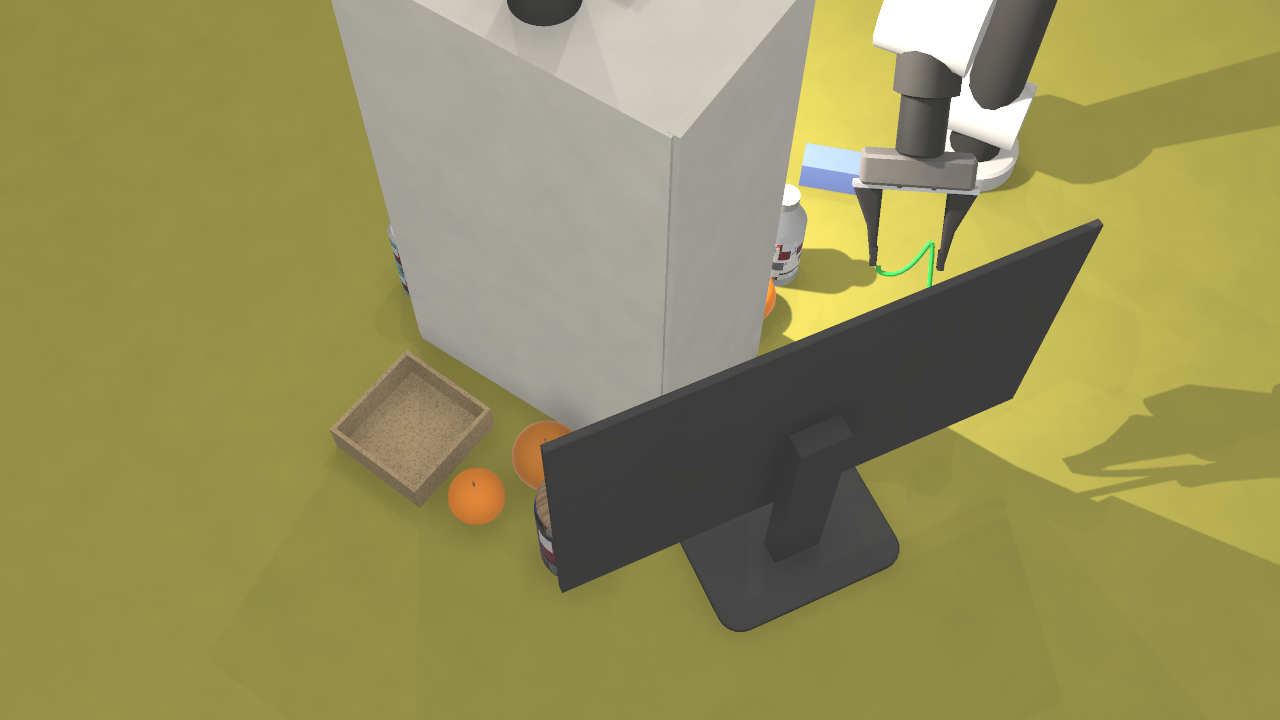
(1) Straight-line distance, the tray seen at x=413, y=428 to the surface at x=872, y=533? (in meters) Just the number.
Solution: 0.54
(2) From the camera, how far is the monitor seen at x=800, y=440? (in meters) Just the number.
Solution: 1.27
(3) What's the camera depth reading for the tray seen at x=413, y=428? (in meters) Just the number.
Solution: 1.58
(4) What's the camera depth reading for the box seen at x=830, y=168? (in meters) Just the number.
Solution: 1.72
